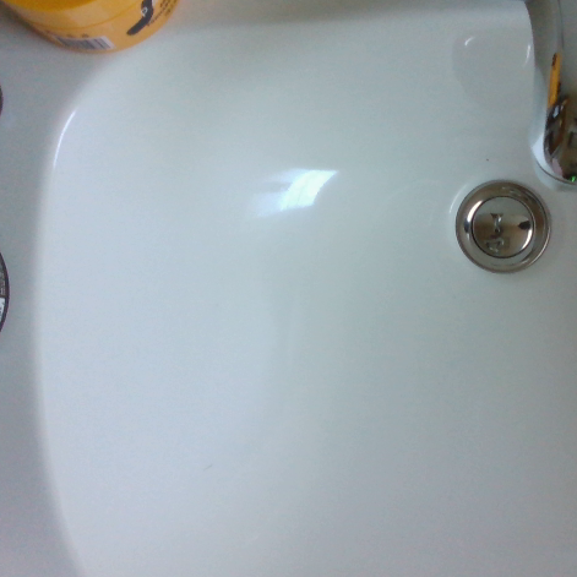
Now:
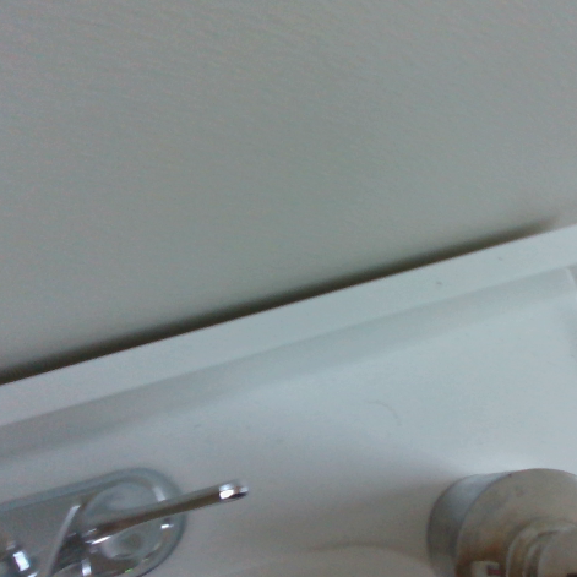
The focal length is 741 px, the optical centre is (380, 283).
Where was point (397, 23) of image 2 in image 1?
out of view
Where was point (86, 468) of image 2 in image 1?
out of view
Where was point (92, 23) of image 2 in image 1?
out of view
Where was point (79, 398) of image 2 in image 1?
out of view
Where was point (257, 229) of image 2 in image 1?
out of view
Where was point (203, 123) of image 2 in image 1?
out of view
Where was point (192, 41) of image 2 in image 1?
out of view
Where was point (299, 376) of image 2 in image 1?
out of view
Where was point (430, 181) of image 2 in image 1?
out of view
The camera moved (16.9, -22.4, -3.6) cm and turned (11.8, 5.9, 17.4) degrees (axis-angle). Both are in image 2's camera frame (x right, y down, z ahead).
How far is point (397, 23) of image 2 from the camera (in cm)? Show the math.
In image 1: out of view, so can't triangulate
Estimated depth ≈ 22.3 cm
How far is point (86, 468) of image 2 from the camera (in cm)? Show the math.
In image 1: out of view, so can't triangulate
Estimated depth ≈ 41.2 cm
